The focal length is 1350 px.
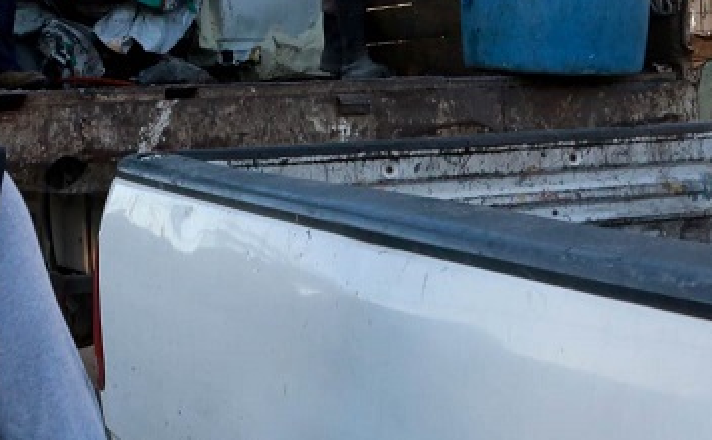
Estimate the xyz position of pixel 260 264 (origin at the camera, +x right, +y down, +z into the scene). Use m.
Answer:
(-0.14, 0.06, 1.96)

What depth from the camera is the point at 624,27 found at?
496 cm

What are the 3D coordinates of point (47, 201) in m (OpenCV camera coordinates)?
(-0.97, -0.06, 4.18)

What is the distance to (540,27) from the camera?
4880mm

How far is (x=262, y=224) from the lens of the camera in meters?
2.00

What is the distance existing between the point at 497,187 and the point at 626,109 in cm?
214

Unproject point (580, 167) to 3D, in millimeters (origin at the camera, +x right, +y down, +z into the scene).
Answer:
(522, -124, 3183)

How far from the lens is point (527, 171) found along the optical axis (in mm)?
3137

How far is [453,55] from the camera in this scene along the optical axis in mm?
5638

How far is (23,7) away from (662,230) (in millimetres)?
2887

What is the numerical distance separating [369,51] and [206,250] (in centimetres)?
407

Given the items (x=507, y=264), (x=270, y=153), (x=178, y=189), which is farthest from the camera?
(x=270, y=153)

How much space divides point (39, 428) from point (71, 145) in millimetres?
2712

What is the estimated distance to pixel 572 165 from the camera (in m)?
3.18

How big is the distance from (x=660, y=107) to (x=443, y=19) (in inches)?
40.1

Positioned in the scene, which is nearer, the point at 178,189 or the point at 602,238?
the point at 602,238

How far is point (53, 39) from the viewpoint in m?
4.97

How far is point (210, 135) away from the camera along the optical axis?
4265mm

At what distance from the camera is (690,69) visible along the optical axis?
5.30 metres

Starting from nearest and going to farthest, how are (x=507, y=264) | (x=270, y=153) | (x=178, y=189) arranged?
(x=507, y=264) → (x=178, y=189) → (x=270, y=153)

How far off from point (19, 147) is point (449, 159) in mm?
1449

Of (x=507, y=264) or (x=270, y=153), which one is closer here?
(x=507, y=264)
